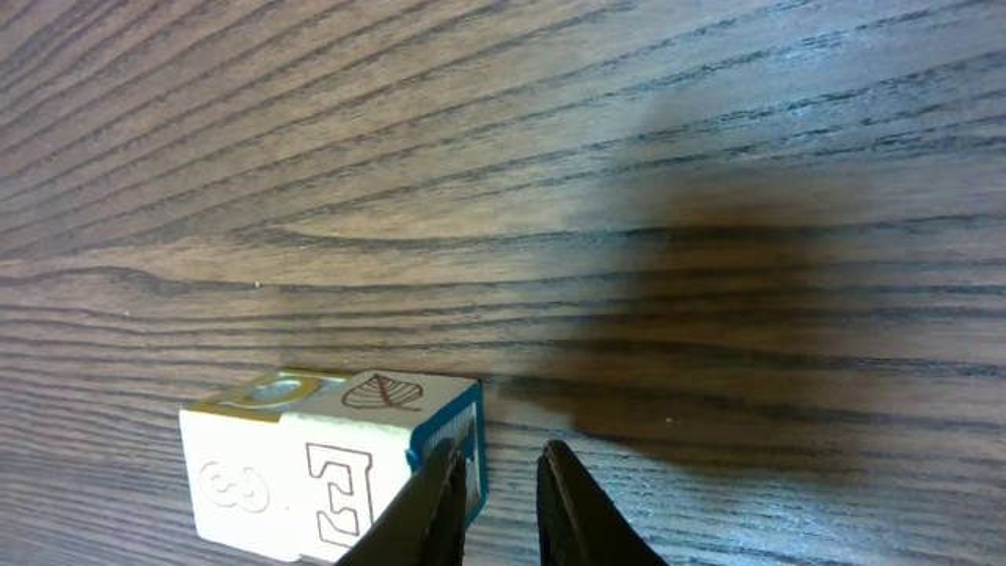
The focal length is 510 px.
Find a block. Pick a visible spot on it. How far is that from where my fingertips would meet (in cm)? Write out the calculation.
Where the fingertips would meet: pixel (497, 468), depth ≈ 9.5 cm
Block: pixel (308, 442), depth ≈ 9.6 cm
Ahead = object depth - fingertip depth = 9.6 - 9.5 = 0.1 cm
Right of the fingertips ≈ -3.6 cm
Down from the fingertips ≈ -0.4 cm
Straight-line distance = sqrt(ahead^2 + right^2 + down^2) = sqrt(0.1^2 + (-3.6)^2 + (-0.4)^2) = 3.6 cm
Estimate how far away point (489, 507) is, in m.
0.118
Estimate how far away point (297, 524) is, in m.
0.100
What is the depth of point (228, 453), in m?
0.104
